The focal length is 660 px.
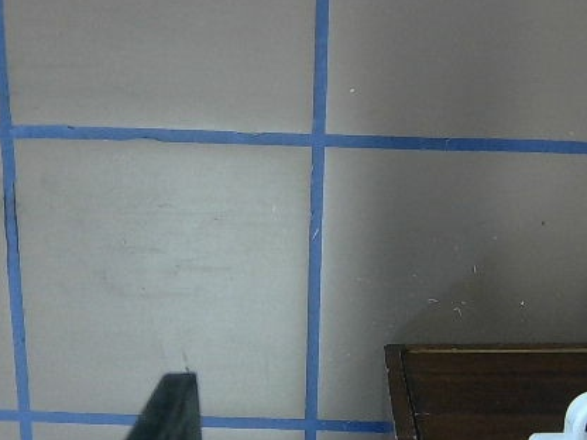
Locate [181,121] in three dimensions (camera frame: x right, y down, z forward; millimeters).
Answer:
(-84, -74, 507)

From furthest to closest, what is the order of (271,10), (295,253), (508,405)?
(295,253)
(271,10)
(508,405)

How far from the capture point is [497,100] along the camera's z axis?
19.08 inches

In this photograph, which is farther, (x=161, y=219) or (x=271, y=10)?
(x=161, y=219)

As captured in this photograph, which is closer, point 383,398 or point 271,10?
point 271,10

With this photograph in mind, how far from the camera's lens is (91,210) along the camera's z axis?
0.526m

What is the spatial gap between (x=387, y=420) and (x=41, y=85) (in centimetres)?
36.1

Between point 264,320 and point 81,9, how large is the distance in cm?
27.2

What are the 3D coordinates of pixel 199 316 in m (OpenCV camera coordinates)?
(-0.074, 0.077, 0.535)

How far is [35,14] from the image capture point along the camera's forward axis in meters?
0.501

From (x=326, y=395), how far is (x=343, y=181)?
17.7 centimetres

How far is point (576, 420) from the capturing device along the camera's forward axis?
36.3 cm

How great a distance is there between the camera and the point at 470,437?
0.390m

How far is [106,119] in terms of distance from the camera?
51.1 cm

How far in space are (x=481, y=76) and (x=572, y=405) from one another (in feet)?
0.797

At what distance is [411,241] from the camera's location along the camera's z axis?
510 mm

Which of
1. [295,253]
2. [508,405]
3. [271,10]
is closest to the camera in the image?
[508,405]

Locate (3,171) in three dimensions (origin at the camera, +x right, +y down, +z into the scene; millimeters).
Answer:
(-221, -37, 526)

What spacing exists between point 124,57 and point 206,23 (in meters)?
0.066

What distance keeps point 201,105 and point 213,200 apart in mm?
73

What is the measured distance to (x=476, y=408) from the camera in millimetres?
425

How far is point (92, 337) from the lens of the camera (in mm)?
546

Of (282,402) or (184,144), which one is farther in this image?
(282,402)
